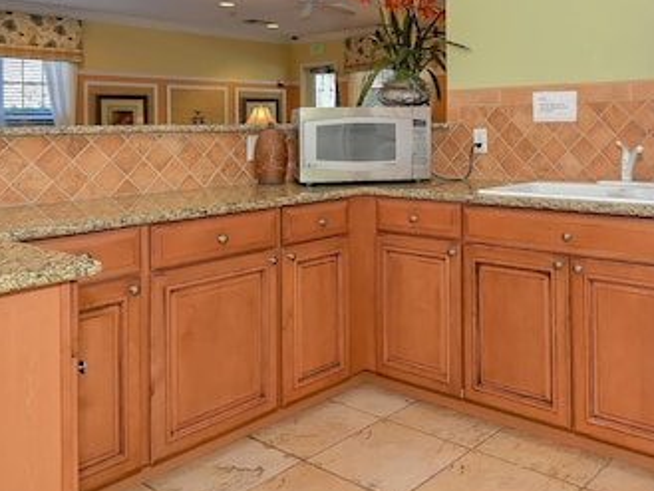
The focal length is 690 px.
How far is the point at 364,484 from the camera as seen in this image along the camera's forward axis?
2155 millimetres

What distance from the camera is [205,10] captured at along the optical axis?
8125 millimetres

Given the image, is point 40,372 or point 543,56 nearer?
point 40,372

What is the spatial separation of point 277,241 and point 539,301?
3.03 ft

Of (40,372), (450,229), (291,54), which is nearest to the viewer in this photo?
(40,372)

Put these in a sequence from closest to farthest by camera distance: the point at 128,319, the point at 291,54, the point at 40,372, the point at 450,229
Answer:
the point at 40,372
the point at 128,319
the point at 450,229
the point at 291,54

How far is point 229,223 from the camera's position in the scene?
7.52 ft

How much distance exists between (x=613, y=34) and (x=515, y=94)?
0.48 metres

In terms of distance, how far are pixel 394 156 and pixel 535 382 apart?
3.50ft

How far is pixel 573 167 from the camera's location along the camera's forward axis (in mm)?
2693

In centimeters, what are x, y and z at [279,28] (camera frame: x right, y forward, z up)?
(-64, 947, 298)

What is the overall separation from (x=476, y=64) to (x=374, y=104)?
497 mm

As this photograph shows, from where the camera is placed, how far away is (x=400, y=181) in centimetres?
286

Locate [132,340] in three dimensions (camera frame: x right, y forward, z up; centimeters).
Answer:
(-56, 210, -27)

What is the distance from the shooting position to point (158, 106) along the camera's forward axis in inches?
366

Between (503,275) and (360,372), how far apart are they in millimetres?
807

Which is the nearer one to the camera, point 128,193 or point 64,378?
point 64,378

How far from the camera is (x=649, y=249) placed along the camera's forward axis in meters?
1.95

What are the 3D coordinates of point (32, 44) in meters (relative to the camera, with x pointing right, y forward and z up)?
(-3.28, 8.09, 2.27)

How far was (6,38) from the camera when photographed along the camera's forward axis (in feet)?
26.0

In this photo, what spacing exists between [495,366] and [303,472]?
75 cm

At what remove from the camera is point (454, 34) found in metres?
3.09
